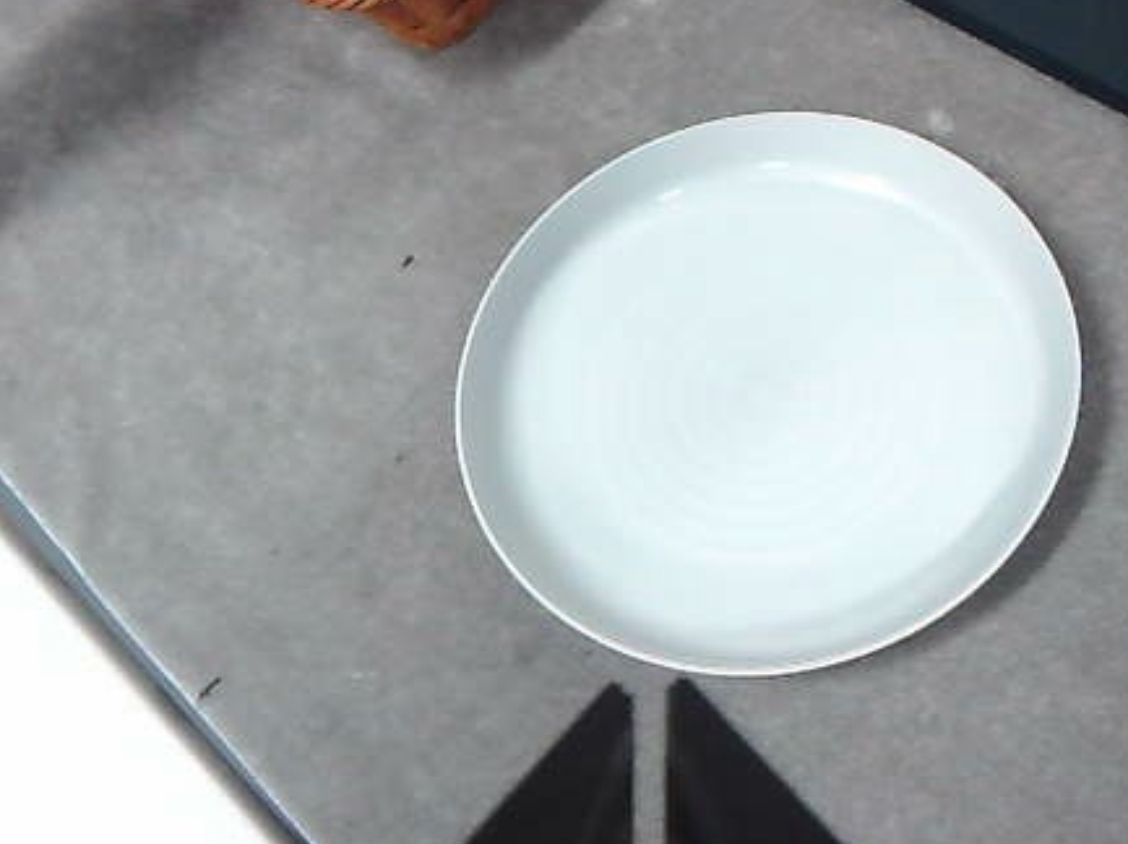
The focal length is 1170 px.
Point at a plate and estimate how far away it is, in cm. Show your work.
Location: (769, 389)
Edge pixels: (457, 393), (1079, 393)
Span in pixels = 1079 - 457 = 622 px
True span ≈ 18.4 cm
Depth = focal length × true span / span in pixels = 1170 × 18.4 / 622 = 34.6 cm
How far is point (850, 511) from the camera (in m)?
0.340
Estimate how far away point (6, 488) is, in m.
0.420
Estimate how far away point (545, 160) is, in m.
0.421
